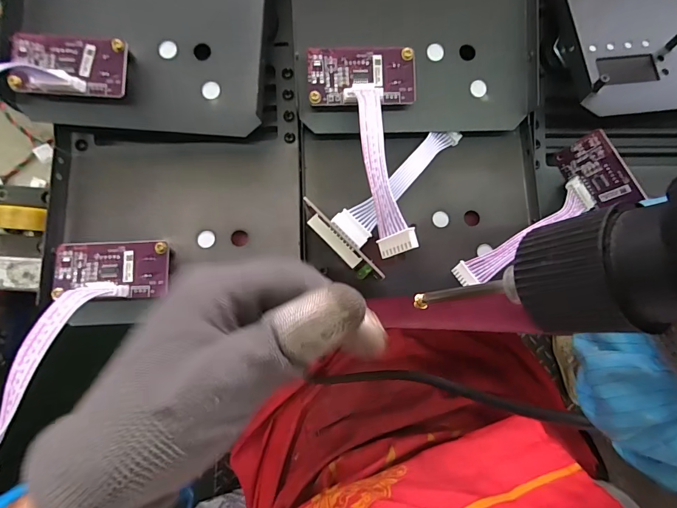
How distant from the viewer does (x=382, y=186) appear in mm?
185

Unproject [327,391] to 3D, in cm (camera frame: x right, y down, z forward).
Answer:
(-0.9, 12.7, 36.3)

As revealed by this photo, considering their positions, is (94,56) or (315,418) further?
(315,418)

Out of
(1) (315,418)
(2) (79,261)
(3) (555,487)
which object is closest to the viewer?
(3) (555,487)

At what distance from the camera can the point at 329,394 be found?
0.36m

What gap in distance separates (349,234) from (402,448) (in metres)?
0.17

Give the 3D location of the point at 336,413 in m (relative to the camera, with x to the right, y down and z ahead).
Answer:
(0.000, 0.138, 0.338)

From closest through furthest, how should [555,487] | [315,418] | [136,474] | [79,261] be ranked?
[136,474]
[555,487]
[79,261]
[315,418]

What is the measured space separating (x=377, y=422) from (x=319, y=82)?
25.6 cm

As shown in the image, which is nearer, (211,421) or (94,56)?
(211,421)

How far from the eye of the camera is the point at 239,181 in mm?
258

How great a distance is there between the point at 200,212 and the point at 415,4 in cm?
19.7

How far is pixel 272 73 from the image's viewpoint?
0.26m

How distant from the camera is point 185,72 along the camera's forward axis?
246mm

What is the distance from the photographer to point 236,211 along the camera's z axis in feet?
0.83

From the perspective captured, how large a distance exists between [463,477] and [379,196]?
190 mm

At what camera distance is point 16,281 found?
11.16 inches

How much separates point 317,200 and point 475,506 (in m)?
0.20

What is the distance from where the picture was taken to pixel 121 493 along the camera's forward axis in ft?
0.43

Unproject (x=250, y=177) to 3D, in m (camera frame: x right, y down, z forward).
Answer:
(-0.056, -0.050, 0.257)

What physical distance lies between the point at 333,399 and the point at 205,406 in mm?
234

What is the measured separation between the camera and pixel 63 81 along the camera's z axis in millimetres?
221

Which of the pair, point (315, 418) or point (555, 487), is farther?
point (315, 418)
